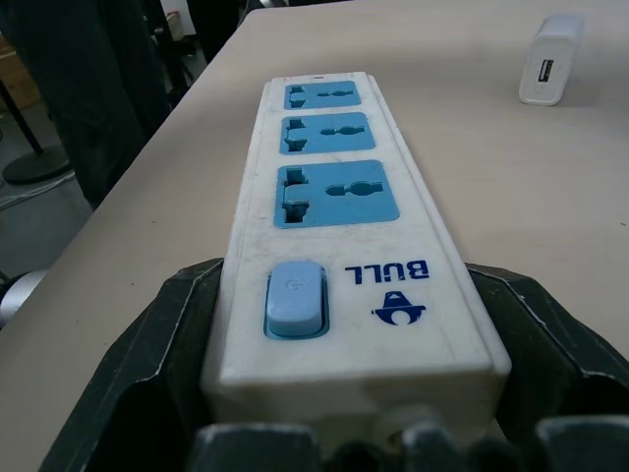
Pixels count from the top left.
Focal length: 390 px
If someone pokes the left side of the white charger from the camera's perspective, does it slide farther or closer with respect to the power strip?
=> Farther
If a robot asked for the rightmost of the white charger and the rounded blue switch picked the white charger, did it make a mistake?
=> No
Raising the minimum range of a depth filter until one of the white charger or the power strip is dropped, which goes first?
=> The power strip
To get the rounded blue switch sharp after focusing on the white charger, would the focus have to move closer in?
=> Yes
If the picture were flipped upside down, would the white charger be below the power strip?
=> Yes
